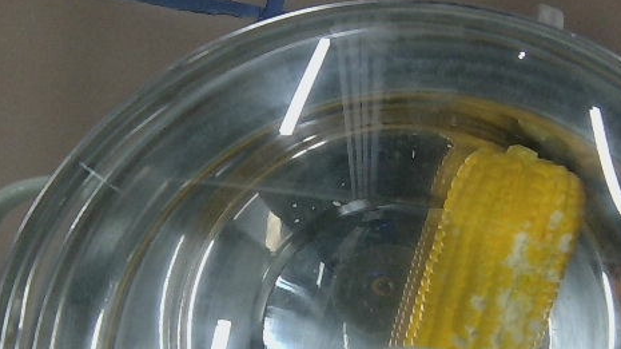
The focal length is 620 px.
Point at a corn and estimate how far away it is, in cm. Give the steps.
Position in the image: (493, 257)
Opposite edges: (424, 237), (558, 282)
Apparent span = sqrt((558 - 424)^2 + (282 - 237)^2) = 141 px
Real span: about 5.2 cm
Distance = focal length * real span / apparent span = 620 * 5.2 / 141 = 22.9 cm
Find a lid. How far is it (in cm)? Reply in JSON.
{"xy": [202, 258], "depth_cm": 22.2}
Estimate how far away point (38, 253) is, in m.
0.178
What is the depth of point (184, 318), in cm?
22.4
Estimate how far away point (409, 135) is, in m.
0.217
